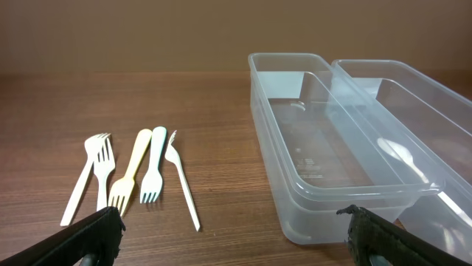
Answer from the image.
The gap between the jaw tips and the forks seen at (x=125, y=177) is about 26 centimetres.
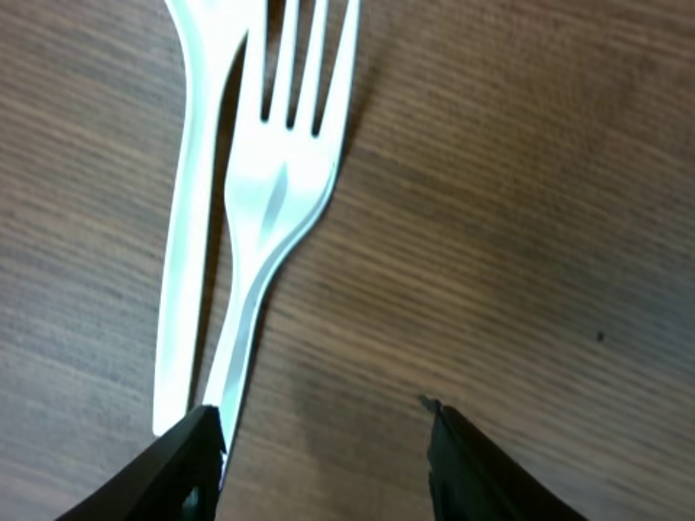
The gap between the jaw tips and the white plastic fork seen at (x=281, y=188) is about 6 centimetres.
